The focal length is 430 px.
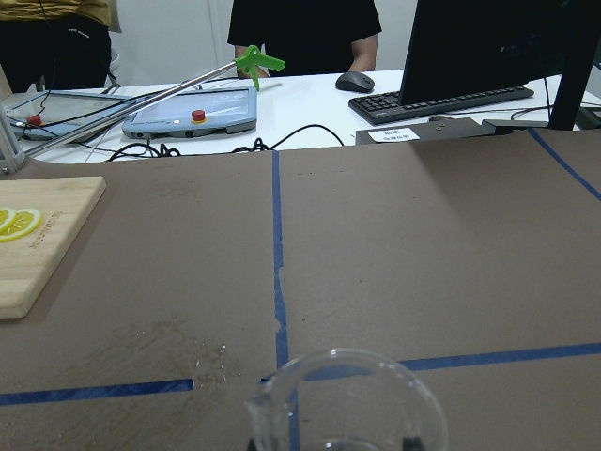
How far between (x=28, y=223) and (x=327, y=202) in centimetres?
34.6

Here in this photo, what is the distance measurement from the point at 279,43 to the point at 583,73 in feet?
3.433

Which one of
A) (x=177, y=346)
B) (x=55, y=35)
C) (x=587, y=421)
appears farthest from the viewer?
(x=55, y=35)

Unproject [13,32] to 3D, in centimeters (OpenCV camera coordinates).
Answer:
(-95.6, -63.6, 143.2)

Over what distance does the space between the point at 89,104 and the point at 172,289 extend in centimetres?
82.4

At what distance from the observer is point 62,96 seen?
1116 millimetres

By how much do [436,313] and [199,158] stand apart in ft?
1.368

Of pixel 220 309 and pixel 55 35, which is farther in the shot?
pixel 55 35

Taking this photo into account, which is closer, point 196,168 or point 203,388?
point 203,388

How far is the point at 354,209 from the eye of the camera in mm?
529

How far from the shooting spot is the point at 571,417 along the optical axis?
1.010 ft

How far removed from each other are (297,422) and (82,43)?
155.7cm

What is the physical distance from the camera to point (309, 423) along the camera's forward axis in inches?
11.64

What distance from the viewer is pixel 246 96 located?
3.508 ft

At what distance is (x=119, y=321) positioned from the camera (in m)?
0.395

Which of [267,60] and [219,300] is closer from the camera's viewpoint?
[219,300]

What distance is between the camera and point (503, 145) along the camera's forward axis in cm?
65.0

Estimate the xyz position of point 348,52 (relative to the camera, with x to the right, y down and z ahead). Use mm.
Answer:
(164, -597, 1507)

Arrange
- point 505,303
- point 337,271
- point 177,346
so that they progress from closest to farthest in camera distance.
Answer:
point 177,346 → point 505,303 → point 337,271

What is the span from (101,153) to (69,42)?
30.53 inches

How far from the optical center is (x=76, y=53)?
1.446 metres

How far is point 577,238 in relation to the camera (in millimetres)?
469

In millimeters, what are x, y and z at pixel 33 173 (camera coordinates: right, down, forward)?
(-380, -72, 613)
